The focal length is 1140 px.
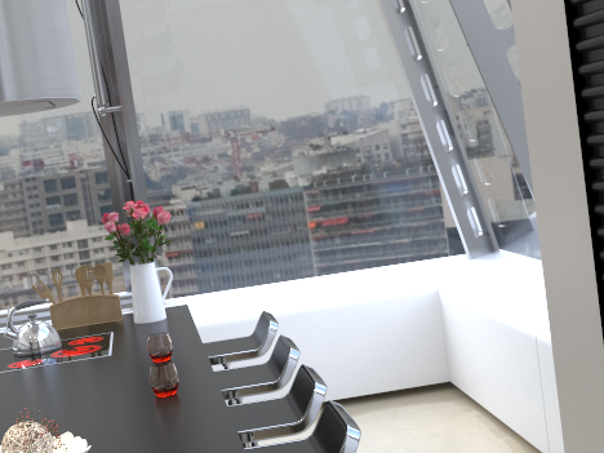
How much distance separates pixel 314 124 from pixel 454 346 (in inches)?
62.2

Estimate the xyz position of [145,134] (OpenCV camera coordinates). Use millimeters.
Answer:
(-941, -549, 6832)

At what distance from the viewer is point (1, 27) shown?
4.37 m

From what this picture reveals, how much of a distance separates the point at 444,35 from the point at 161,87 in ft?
5.47

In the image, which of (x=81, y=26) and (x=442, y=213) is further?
(x=442, y=213)

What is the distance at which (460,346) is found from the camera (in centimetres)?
659

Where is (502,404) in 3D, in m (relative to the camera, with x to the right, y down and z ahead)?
(1.02, 0.91, 5.87)

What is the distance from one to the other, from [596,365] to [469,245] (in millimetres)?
5622

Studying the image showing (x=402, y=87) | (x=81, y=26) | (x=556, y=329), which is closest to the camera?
(x=556, y=329)

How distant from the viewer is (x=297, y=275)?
7317 millimetres

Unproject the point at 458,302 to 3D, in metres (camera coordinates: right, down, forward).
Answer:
(0.88, 0.43, 6.47)

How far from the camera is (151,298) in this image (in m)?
5.51

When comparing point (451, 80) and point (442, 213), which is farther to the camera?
point (442, 213)

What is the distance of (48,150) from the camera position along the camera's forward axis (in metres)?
6.76

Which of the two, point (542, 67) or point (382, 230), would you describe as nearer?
point (542, 67)

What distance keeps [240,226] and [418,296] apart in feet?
3.88

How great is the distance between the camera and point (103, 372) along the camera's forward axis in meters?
4.37

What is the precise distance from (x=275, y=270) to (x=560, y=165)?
5641 millimetres

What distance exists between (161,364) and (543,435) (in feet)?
7.10

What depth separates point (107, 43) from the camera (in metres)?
6.58

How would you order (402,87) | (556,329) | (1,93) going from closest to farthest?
(556,329)
(1,93)
(402,87)

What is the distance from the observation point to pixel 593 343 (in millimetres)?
1649

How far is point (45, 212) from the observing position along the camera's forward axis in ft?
22.6
